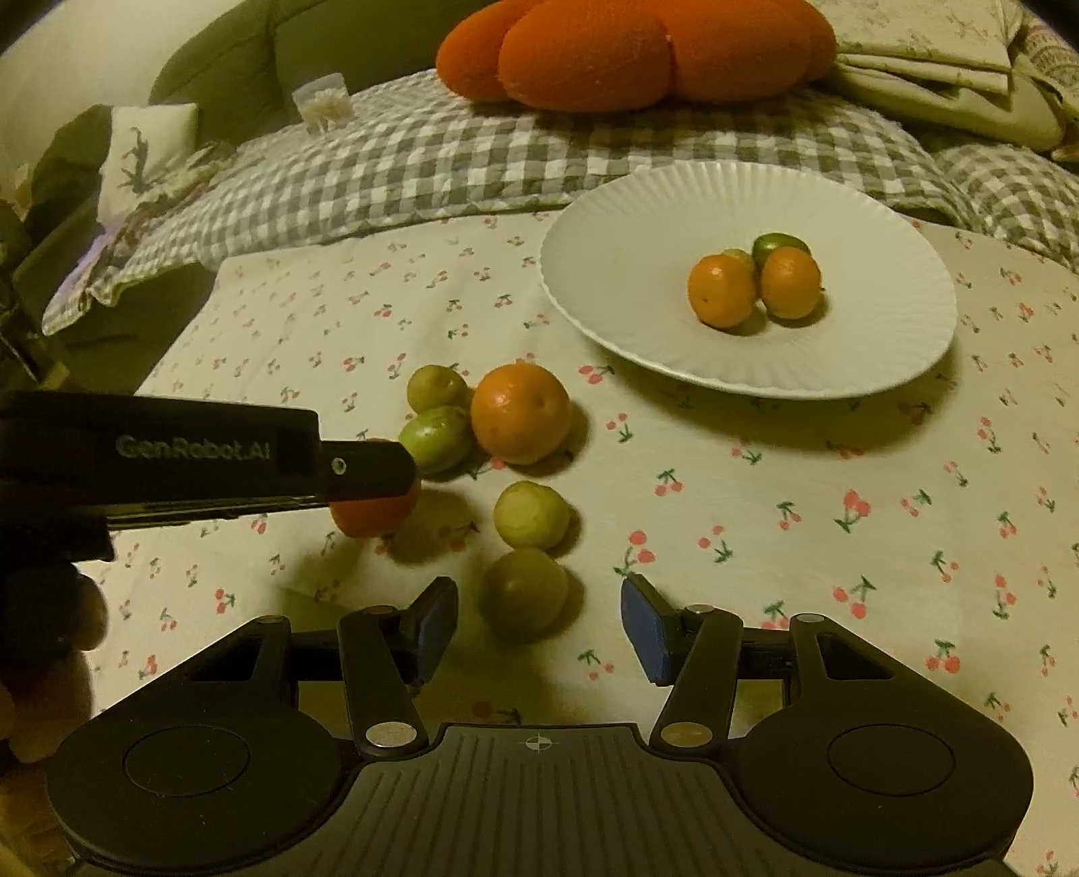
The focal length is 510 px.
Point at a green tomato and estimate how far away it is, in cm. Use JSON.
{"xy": [436, 436], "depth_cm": 20.4}
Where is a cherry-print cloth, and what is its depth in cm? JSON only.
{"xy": [916, 513], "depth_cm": 15.7}
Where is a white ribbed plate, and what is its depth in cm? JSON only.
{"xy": [620, 253], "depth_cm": 25.3}
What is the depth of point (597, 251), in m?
0.25
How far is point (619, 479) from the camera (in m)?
0.20
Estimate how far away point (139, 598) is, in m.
0.22
